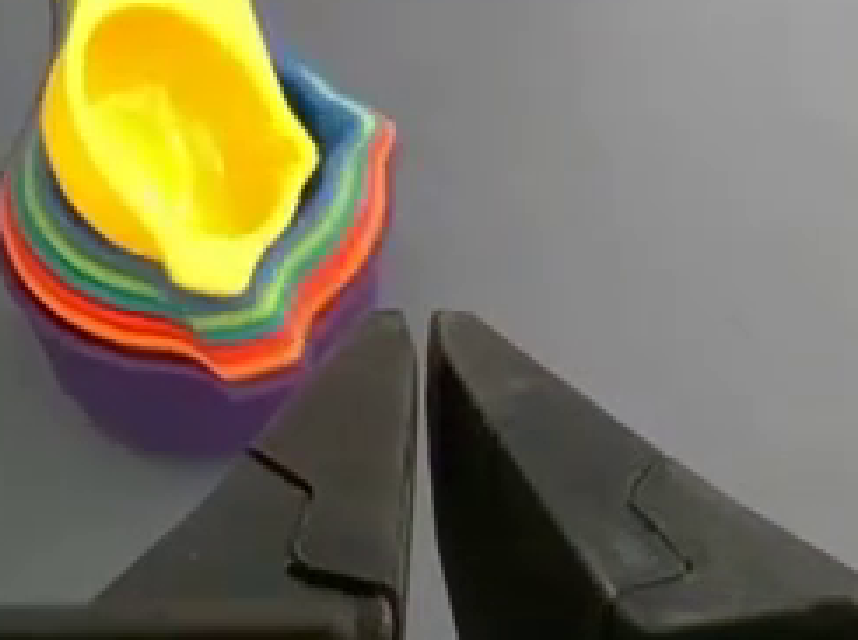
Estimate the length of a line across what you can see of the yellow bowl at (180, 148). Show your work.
True size: about 4.2 cm
Edges: (46, 88), (251, 6)
Apparent size = sqrt((251 - 46)^2 + (88 - 6)^2) = 221 px
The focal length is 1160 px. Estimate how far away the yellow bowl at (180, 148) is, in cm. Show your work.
Depth = focal length * true size / apparent size = 1160 * 4.2 / 221 = 22.0 cm
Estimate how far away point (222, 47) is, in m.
0.21
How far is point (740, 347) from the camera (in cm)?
26.4
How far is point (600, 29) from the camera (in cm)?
34.0
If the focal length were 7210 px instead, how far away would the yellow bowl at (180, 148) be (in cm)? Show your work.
Depth = focal length * true size / apparent size = 7210 * 4.2 / 221 = 137.0 cm
